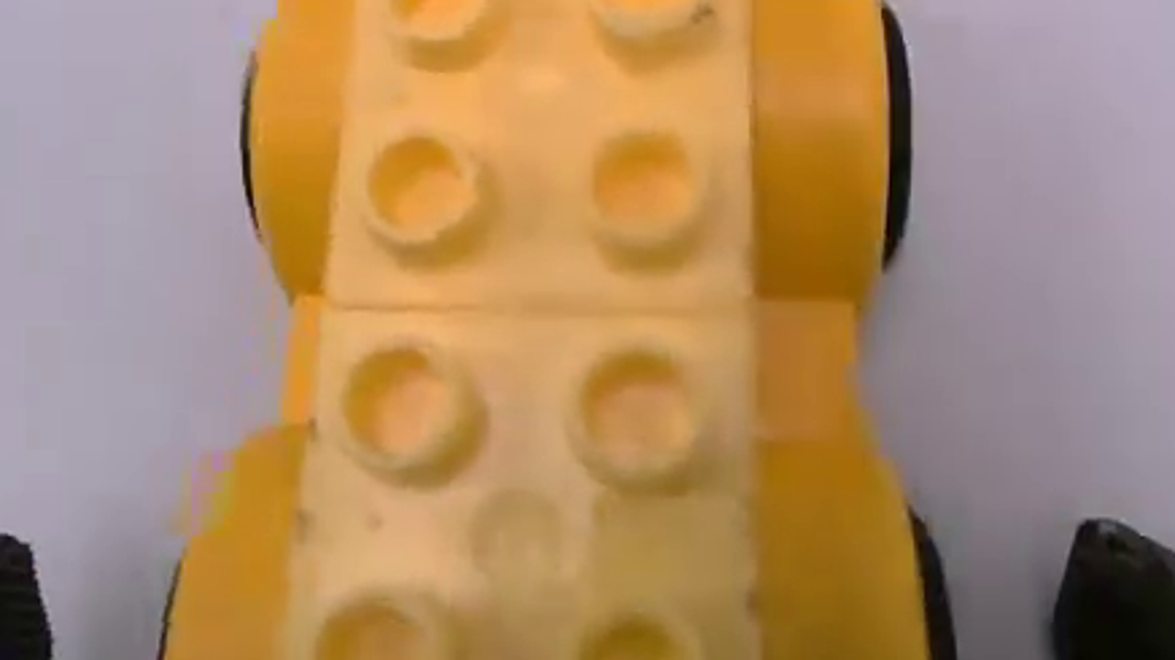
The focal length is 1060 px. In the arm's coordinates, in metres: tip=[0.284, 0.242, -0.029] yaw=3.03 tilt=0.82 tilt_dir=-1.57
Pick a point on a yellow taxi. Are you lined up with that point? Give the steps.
Yellow taxi: at (537, 354)
Where the gripper would land if lowered straight down: (547, 591)
Offset right in the picture ≈ 0.002 m
Offset up in the picture ≈ 0.015 m
Picture right, in the arm's axes = (cos(yaw), sin(yaw)) = (cos(3.03), sin(3.03)) = (-0.994, 0.111)
Picture up, in the arm's axes = (-sin(yaw), cos(yaw)) = (-0.111, -0.994)
Move = offset right · picture right + offset up · picture up = 0.002 · (-0.994, 0.111) + 0.015 · (-0.111, -0.994) = (-0.004, -0.015) m
Target = tip + move = (0.284, 0.242) + (-0.004, -0.015) = (0.280, 0.227) m
Distance to move = √((-0.004)² + (-0.015)²) = 0.016 m
Lined up (within 0.02 m)? 0.016 < 0.02, so yes
